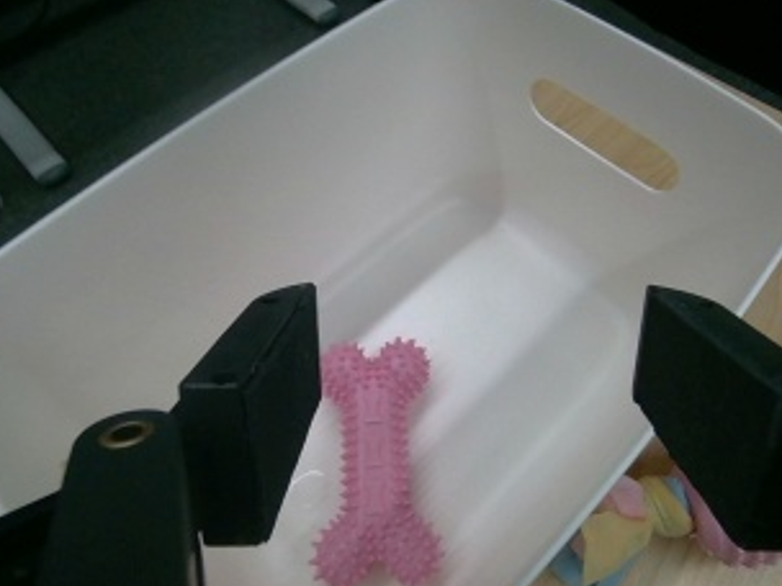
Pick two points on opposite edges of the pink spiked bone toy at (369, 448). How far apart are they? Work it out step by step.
Actual size ≈ 9.4 cm
Edges: (363, 355), (377, 560)
Size in pixels = √((377 - 363)² + (560 - 355)²) = 205 px
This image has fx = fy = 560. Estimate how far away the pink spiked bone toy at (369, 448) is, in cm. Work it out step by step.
Depth = focal length × actual size / size in pixels = 560 × 9.4 / 205 = 25.7 cm
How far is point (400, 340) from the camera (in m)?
0.287
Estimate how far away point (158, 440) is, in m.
0.064
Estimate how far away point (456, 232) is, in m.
0.346
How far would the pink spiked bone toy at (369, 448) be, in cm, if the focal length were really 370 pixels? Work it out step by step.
Depth = focal length × actual size / size in pixels = 370 × 9.4 / 205 = 17.0 cm
